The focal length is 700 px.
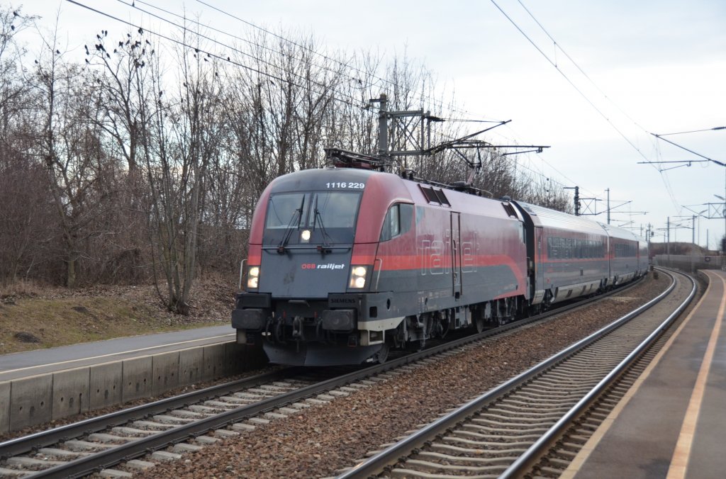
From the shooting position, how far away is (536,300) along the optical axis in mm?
22344

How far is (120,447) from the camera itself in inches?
276

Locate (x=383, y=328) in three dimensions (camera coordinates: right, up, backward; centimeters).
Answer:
(35, -147, -1163)

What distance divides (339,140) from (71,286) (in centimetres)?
1167

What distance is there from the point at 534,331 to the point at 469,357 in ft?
17.6

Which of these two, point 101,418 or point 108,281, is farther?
point 108,281

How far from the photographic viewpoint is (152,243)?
68.8 feet

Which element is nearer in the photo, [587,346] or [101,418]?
[101,418]

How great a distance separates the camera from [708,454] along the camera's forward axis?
6695 millimetres

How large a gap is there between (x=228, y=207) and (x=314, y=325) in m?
17.5

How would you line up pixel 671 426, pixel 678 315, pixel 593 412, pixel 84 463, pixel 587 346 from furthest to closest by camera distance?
1. pixel 678 315
2. pixel 587 346
3. pixel 593 412
4. pixel 671 426
5. pixel 84 463

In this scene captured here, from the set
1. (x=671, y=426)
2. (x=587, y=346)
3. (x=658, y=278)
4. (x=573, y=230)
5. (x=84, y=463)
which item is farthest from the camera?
(x=658, y=278)

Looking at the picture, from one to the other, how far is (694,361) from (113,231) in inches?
684

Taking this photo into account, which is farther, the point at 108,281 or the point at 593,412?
the point at 108,281

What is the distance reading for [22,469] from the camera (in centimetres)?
675

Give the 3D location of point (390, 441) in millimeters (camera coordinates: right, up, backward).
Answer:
(307, -2265, -7887)

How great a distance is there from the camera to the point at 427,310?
13445mm

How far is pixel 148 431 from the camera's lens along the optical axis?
8.17 m

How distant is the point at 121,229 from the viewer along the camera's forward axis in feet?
75.4

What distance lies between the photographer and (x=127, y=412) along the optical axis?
8664mm

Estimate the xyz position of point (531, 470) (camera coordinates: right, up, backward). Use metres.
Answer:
(1.60, -2.19, -6.66)

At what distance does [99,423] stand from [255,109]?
60.4 ft

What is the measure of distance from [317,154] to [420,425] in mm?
19257
